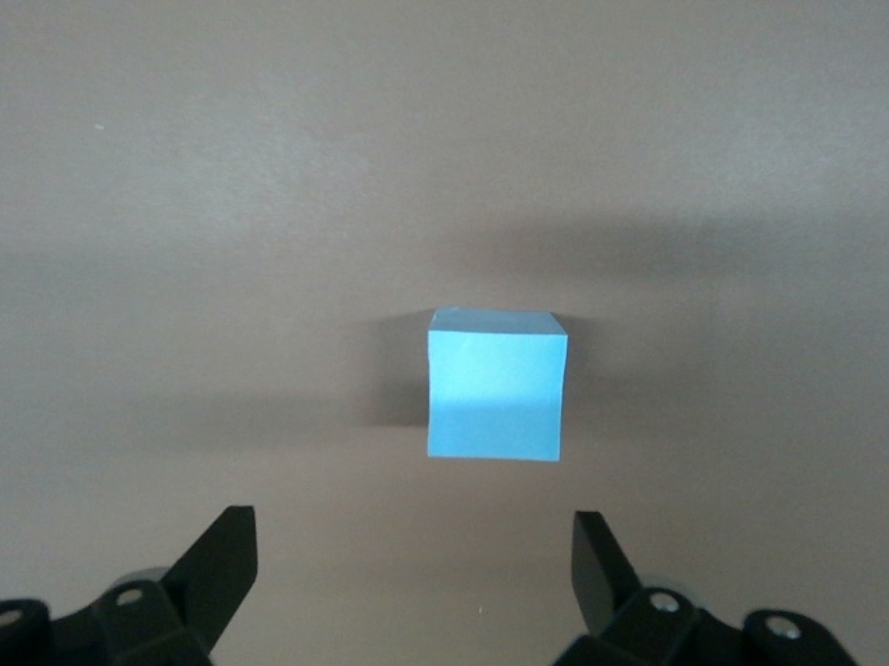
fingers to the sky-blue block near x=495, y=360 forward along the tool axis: 0.075 m
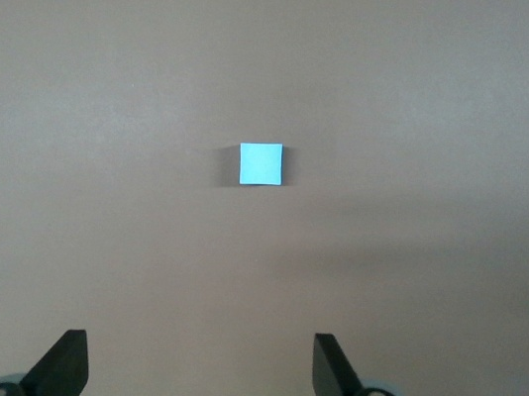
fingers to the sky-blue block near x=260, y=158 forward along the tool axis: 0.407 m
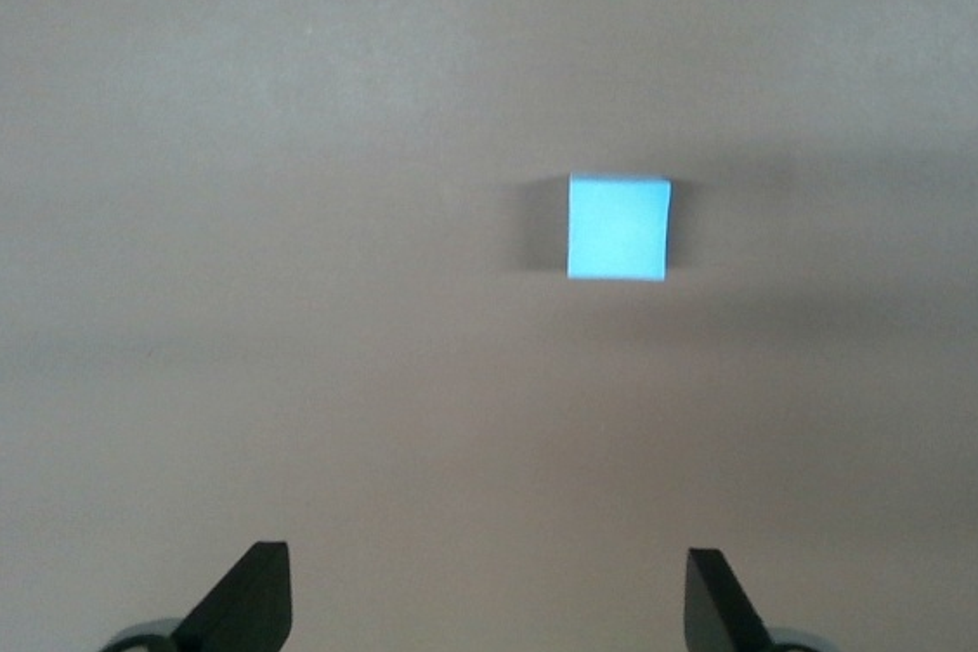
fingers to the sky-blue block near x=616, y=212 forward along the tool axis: 0.254 m
